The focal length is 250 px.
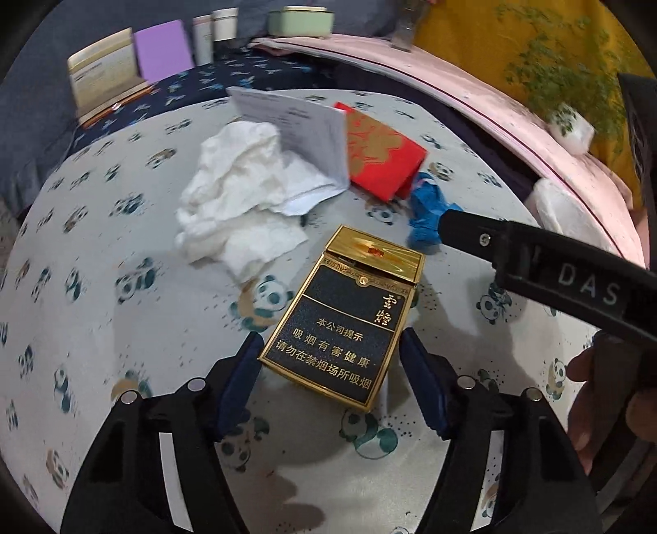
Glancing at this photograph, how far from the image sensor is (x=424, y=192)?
17.2cm

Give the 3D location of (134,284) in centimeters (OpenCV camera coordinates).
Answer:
(-12.7, 1.1, 12.9)

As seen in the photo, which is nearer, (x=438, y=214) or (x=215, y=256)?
(x=215, y=256)

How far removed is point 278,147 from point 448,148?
9.18 inches

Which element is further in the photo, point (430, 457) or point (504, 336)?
point (504, 336)

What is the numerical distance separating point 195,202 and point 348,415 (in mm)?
146

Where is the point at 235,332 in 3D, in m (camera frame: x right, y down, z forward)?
(-0.050, 0.035, 0.126)

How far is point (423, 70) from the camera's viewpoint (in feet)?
1.266

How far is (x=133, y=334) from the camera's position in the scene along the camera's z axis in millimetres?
112

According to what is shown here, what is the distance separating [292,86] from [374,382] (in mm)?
698

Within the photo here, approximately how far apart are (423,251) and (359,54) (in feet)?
1.811

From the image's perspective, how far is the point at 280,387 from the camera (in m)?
0.114

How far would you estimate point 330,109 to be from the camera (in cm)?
12.7

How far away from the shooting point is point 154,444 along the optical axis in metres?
0.050

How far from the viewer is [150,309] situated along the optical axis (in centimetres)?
12.3

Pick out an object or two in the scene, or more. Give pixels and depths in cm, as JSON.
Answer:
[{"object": "cigarette pack", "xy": [345, 321], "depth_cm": 11.3}]

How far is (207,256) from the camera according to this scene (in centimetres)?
14.1

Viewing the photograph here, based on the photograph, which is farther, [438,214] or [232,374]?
[438,214]
